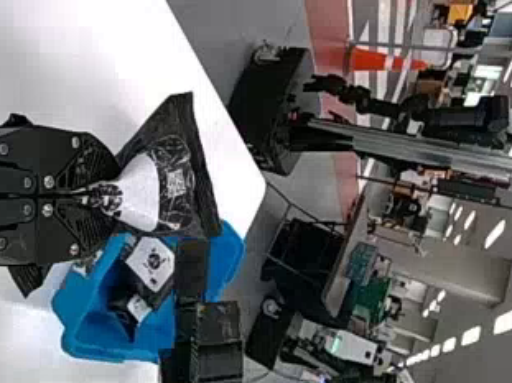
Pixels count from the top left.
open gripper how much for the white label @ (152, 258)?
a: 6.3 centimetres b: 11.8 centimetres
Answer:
a: 6.3 centimetres
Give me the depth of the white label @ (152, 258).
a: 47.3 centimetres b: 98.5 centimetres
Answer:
a: 47.3 centimetres
